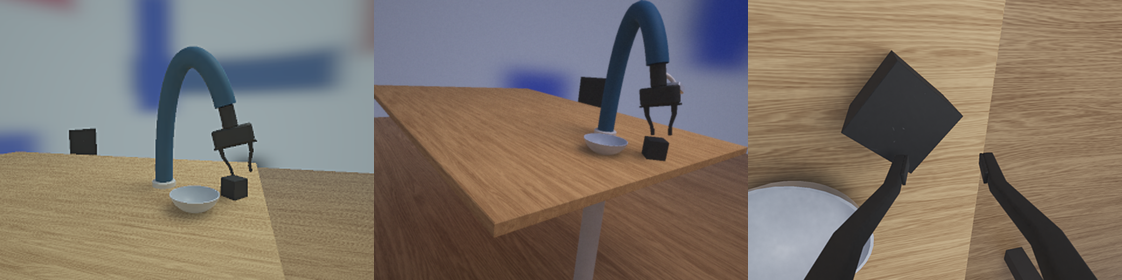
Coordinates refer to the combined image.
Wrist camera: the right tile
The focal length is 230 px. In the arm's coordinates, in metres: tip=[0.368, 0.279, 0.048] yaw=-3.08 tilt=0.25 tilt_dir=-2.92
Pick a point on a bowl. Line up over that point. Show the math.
Bowl: pixel (793, 227)
Going straight down, the gripper lands at: (936, 144)
Offset right in the image: about -0.150 m
Offset up in the image: about -0.110 m
Image right, in the arm's axes = (cos(yaw), sin(yaw)) = (cos(-3.08), sin(-3.08)) = (-0.998, -0.062)
Image up, in the arm's axes = (-sin(yaw), cos(yaw)) = (0.062, -0.998)
Move = offset right * image right + offset up * image up = -0.150 * (-0.998, -0.062) + (-0.110) * (0.062, -0.998) = (0.143, 0.119) m
New position = tip + move = (0.368, 0.279) + (0.143, 0.119) = (0.511, 0.398) m
Length of the move = sqrt(0.143^2 + 0.119^2) = 0.186 m
Lined up to begin with (within 0.02 m)? 0.186 >= 0.02, so no
